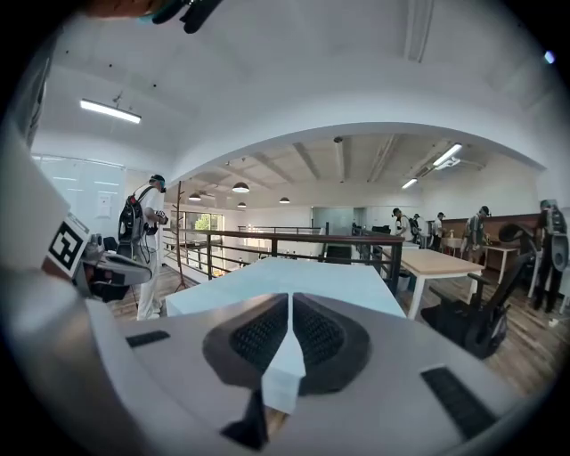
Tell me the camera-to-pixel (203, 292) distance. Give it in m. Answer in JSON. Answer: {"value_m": 0.57}
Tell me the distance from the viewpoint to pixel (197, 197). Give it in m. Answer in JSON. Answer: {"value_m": 4.96}
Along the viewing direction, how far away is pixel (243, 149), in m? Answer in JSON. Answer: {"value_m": 1.68}
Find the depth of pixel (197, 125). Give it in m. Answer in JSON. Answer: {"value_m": 2.31}
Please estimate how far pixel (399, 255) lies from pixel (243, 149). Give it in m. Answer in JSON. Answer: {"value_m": 2.22}
